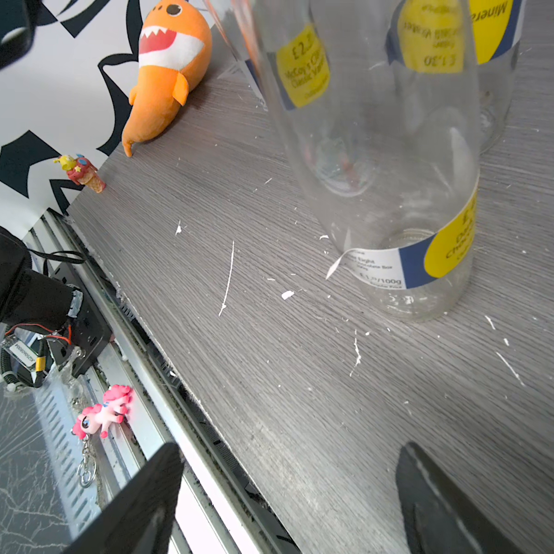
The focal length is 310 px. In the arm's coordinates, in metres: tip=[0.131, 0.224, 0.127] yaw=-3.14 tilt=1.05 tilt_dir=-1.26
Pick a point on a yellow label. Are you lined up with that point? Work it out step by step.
Yellow label: at (450, 245)
Where the gripper would land, going straight down: (385, 462)
Error right in the picture ~ 0.057 m
Error up in the picture ~ 0.075 m
Picture right, in the arm's axes = (cos(yaw), sin(yaw)) = (cos(-3.14), sin(-3.14)) = (-1.000, -0.002)
Picture up, in the arm's axes = (-sin(yaw), cos(yaw)) = (0.002, -1.000)
Move = error right * picture right + error up * picture up = 0.057 * (-1.000, -0.002) + 0.075 * (0.002, -1.000) = (-0.057, -0.075) m
New position = tip + move = (0.131, 0.224) + (-0.057, -0.075) = (0.074, 0.149) m
Length of the move = sqrt((-0.057)**2 + (-0.075)**2) = 0.094 m
Lined up (within 0.02 m)? 0.094 >= 0.02, so no
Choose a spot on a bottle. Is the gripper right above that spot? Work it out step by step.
Bottle: at (493, 33)
Where the gripper would land, going straight down: (385, 462)
Error right in the picture ~ 0.099 m
Error up in the picture ~ 0.174 m
Picture right, in the arm's axes = (cos(yaw), sin(yaw)) = (cos(-3.14), sin(-3.14)) = (-1.000, -0.002)
Picture up, in the arm's axes = (-sin(yaw), cos(yaw)) = (0.002, -1.000)
Move = error right * picture right + error up * picture up = 0.099 * (-1.000, -0.002) + 0.174 * (0.002, -1.000) = (-0.099, -0.174) m
New position = tip + move = (0.131, 0.224) + (-0.099, -0.174) = (0.032, 0.050) m
Length of the move = sqrt((-0.099)**2 + (-0.174)**2) = 0.200 m
Lined up (within 0.02 m)? 0.200 >= 0.02, so no
